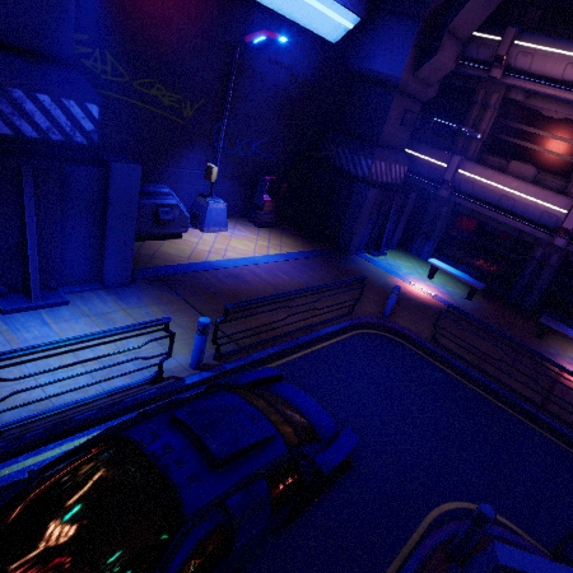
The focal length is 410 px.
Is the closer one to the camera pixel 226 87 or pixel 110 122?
pixel 110 122

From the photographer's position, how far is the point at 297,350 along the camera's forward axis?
31.5 ft

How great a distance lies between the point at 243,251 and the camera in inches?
542

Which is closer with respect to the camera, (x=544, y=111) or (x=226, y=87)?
(x=226, y=87)

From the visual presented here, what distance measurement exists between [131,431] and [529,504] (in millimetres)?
7031

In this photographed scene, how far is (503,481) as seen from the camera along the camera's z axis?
7218 mm

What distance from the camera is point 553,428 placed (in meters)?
9.04

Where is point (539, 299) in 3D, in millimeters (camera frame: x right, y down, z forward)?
(10616, 576, 15935)

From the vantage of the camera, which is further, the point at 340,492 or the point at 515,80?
the point at 515,80

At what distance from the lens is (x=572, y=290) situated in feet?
49.7

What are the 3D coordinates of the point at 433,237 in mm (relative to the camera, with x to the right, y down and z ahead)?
(6919, -2242, 18502)

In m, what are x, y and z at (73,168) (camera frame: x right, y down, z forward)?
(-3.85, -2.12, 8.19)

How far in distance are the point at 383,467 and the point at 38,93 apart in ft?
28.9

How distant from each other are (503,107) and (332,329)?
1261cm

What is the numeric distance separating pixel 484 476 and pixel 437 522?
1.80 metres

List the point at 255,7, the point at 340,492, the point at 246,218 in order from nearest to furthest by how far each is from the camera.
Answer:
the point at 340,492
the point at 255,7
the point at 246,218

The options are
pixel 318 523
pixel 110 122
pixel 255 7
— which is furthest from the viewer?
pixel 255 7

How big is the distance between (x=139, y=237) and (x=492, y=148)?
14.3 metres

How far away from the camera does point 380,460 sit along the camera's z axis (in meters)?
7.04

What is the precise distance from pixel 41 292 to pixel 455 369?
987cm

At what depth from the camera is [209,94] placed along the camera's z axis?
44.3 ft

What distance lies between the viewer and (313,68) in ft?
51.9

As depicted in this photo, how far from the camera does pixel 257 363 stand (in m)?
8.72
